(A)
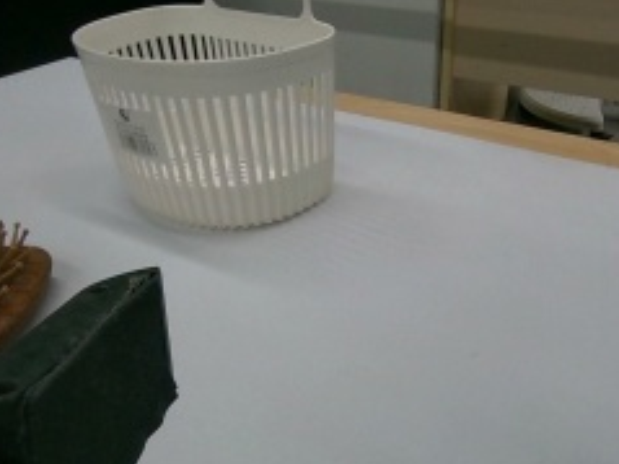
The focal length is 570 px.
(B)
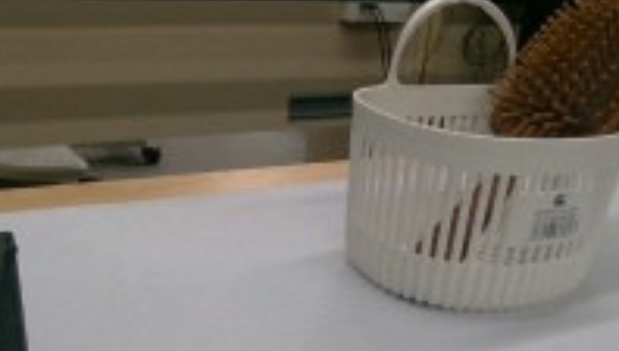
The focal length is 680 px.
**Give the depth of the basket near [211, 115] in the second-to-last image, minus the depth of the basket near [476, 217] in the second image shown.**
-0.05m

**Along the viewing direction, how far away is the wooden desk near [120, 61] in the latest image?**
Around 1.47m

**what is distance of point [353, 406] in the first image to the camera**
Around 0.22m

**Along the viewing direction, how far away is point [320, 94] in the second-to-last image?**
Around 0.32m

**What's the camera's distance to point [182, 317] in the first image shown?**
Around 0.28m

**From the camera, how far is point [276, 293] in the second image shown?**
Around 0.38m

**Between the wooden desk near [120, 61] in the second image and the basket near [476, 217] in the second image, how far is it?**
Around 1.25m

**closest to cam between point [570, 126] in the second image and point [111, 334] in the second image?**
Point [111, 334] in the second image

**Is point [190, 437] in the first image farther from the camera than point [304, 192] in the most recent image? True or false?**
False

